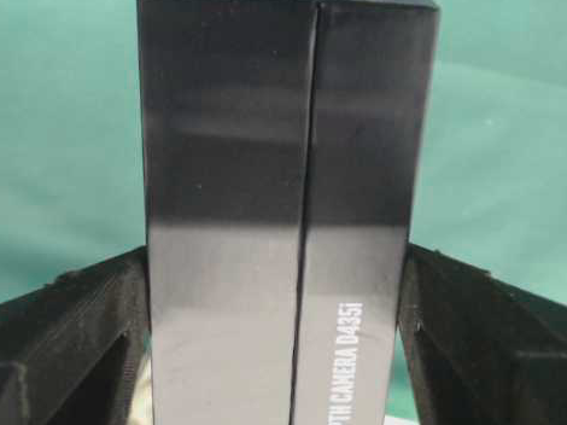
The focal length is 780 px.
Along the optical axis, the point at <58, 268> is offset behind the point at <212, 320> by 38.3 centimetres.
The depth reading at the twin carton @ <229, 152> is 12.4 centimetres.
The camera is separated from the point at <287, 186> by 12.8 centimetres.
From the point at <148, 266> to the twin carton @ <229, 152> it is 2.9 centimetres.
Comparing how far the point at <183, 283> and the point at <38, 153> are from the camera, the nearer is the point at <183, 283>.
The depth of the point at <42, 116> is 49.5 centimetres.
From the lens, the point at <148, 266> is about 14.0 centimetres away.
